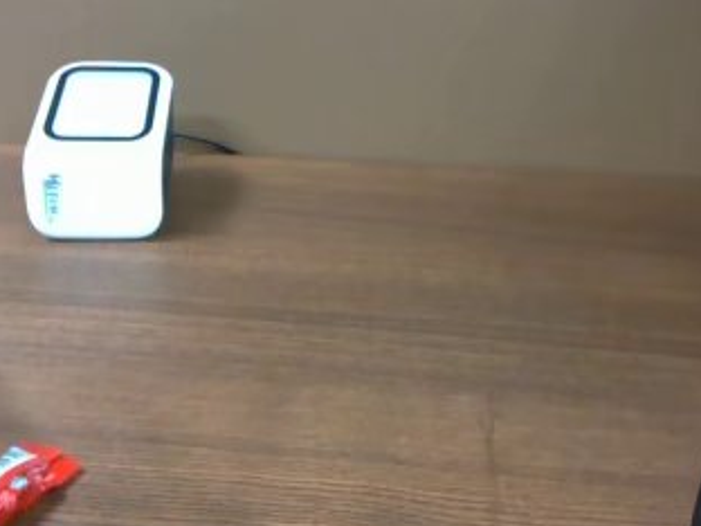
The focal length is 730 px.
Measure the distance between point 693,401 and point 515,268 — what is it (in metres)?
0.141

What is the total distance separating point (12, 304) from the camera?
42.4 centimetres

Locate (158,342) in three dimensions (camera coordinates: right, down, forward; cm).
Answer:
(-10.5, 4.3, 40.2)

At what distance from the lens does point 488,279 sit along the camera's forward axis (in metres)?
0.473

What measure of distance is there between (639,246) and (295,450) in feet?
1.020

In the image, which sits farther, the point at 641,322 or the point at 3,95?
the point at 3,95

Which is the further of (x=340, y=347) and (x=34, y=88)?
(x=34, y=88)

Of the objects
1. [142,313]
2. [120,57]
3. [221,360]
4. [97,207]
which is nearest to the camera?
[221,360]

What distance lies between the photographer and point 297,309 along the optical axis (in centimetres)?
43.5

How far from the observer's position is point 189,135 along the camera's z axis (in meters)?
0.624

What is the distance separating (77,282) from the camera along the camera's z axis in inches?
17.62

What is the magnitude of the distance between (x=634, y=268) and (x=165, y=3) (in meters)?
0.405

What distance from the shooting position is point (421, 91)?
1.961ft

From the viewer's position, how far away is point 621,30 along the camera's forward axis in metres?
0.567

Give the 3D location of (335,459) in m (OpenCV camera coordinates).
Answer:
(-0.007, 0.089, 0.336)

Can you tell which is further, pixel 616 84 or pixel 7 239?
pixel 616 84

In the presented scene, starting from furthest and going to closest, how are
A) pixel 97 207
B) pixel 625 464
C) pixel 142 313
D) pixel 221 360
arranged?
pixel 97 207 → pixel 142 313 → pixel 221 360 → pixel 625 464

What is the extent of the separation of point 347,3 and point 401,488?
38.6cm

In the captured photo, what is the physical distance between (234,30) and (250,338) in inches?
11.27

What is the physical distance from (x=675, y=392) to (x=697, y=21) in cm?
32.9

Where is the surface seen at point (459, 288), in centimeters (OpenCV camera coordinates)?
(6.8, 1.6, 46.1)

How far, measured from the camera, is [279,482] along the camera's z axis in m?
0.323

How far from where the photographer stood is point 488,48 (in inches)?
22.76
